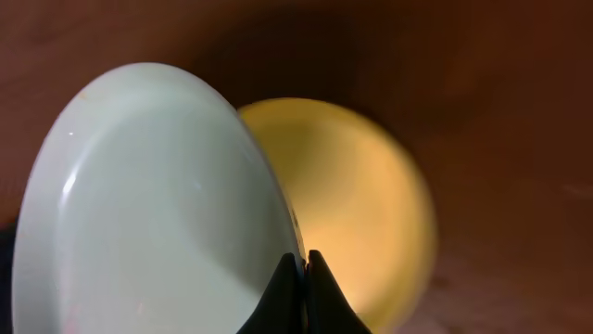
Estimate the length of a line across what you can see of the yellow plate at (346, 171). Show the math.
Actual size ≈ 16.7 cm
Opposite edges: (309, 100), (410, 310)
Apparent size = √((410 - 309)² + (310 - 100)²) = 233 px
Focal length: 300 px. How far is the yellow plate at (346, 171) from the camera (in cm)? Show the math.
Distance = focal length · actual size / apparent size = 300 · 16.7 / 233 = 21.5 cm
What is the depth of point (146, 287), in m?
0.122
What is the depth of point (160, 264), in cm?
11.9
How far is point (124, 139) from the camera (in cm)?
13.0
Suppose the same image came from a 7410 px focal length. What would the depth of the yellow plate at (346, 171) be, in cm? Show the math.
Distance = focal length · actual size / apparent size = 7410 · 16.7 / 233 = 531.1 cm
